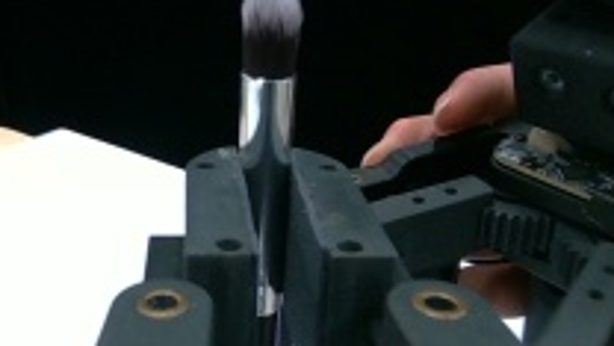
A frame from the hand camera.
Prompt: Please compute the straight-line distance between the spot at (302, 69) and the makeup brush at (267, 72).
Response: 1.08 metres

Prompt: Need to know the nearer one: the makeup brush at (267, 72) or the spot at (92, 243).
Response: the makeup brush at (267, 72)

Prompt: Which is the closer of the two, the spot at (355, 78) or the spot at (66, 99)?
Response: the spot at (355, 78)

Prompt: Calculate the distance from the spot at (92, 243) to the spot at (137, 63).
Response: 0.88 metres

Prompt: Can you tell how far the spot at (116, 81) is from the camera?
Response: 1.29 metres

